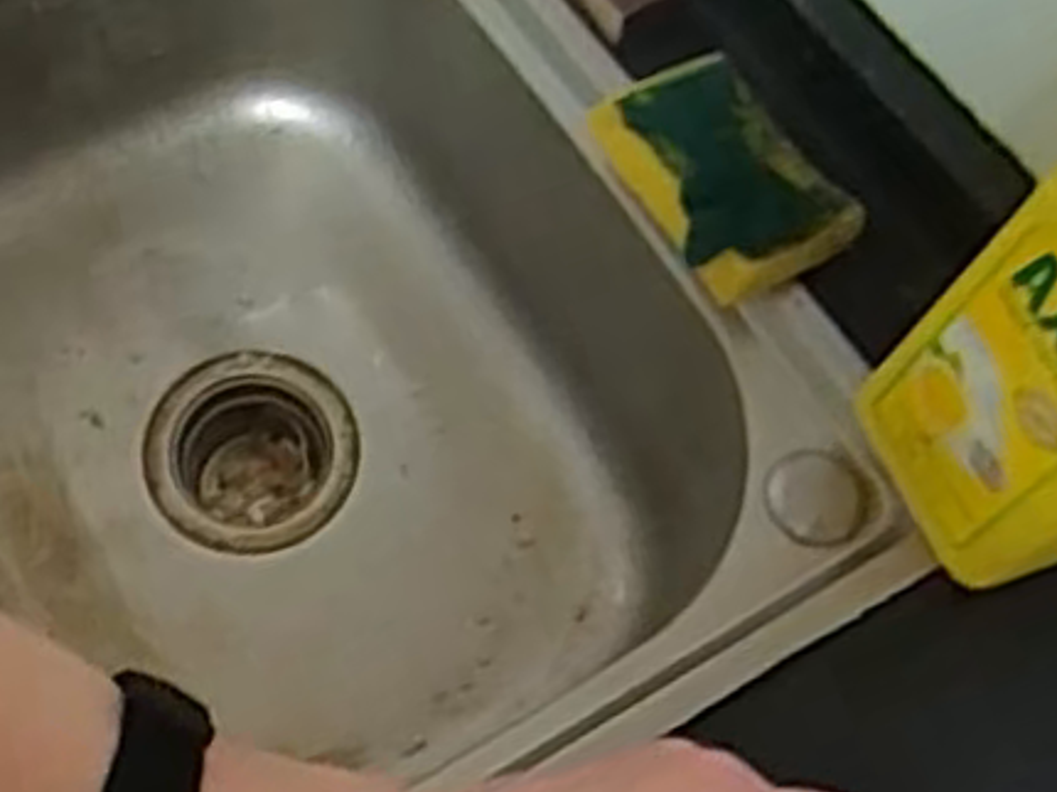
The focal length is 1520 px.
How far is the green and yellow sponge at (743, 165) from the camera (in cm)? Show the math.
Edges: (648, 77), (803, 275)
Physical span ≈ 10.2 cm
Span in pixels = √((803 - 648)² + (275 - 77)²) = 251 px
Depth = focal length × physical span / span in pixels = 1520 × 10.2 / 251 = 61.8 cm
